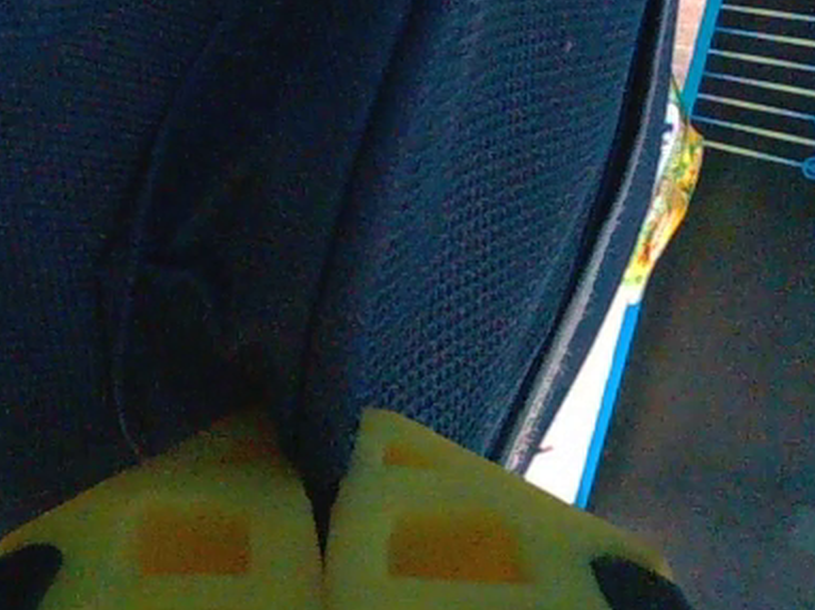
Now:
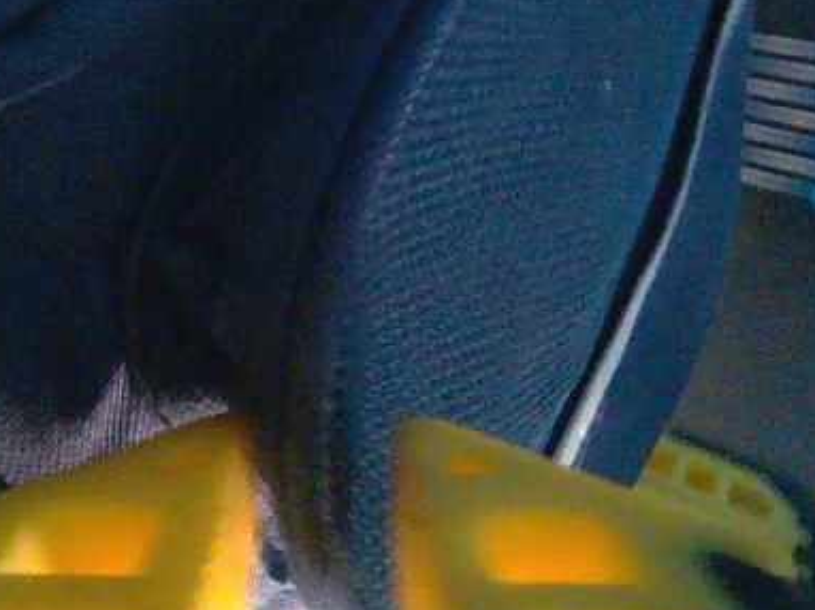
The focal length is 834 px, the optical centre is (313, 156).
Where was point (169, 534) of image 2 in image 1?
on the gripper
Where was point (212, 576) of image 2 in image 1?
on the gripper
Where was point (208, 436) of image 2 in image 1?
on the gripper
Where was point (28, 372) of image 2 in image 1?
moved
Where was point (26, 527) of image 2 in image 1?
on the gripper
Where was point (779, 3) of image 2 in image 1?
out of view
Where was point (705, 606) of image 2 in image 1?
on the gripper
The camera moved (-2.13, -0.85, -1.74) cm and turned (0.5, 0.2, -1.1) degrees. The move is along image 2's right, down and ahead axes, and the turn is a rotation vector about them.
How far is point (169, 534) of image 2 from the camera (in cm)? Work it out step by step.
In image 1: it moves with the camera, so can't triangulate
Depth ≈ 6.8 cm
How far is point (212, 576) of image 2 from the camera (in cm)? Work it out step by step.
In image 1: it moves with the camera, so can't triangulate
Depth ≈ 6.2 cm
